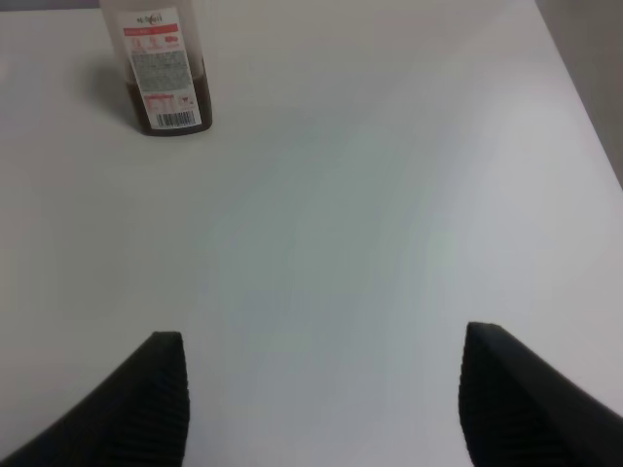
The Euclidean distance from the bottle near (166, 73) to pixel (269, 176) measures 4.3 in.
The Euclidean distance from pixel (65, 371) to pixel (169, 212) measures 5.4 in.
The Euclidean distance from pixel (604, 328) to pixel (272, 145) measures 11.2 in.
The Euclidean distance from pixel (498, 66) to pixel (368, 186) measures 7.7 in.
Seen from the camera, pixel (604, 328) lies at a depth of 15.3 in.
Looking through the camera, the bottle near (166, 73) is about 17.7 in away.
